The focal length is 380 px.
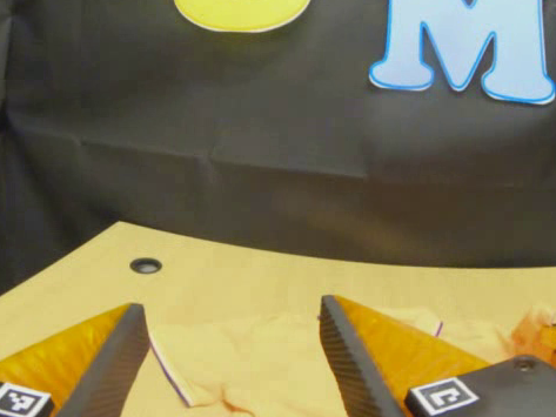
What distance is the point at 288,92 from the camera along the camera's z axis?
0.696 m

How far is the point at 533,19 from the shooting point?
1.849 feet

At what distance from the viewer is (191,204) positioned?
81.0 cm

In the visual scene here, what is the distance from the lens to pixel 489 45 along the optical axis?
603 mm

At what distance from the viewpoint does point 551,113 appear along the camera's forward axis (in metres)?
0.627

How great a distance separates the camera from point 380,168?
0.720 metres

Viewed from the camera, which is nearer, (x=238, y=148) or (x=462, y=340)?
(x=462, y=340)

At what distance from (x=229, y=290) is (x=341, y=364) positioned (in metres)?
0.534

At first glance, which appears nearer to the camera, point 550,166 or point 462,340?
point 462,340

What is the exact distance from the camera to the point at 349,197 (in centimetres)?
74.9

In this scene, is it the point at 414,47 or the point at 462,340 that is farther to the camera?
the point at 414,47

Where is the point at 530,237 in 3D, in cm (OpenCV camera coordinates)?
(58.2, 11.0, 72.7)

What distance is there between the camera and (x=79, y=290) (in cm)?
54.9

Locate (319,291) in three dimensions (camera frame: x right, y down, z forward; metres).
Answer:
(0.075, 0.172, 0.660)

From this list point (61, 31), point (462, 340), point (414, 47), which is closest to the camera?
point (462, 340)

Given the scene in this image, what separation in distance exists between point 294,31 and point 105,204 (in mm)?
637

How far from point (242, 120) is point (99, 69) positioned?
38.1cm

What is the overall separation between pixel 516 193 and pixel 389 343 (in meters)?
0.753

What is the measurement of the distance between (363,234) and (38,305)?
2.037 ft

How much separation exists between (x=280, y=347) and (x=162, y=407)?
18.8cm

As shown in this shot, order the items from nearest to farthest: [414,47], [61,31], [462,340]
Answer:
[462,340]
[414,47]
[61,31]

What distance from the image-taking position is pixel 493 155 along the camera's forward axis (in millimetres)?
678

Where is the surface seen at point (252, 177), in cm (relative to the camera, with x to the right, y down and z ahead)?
(-5.3, -7.1, 76.6)
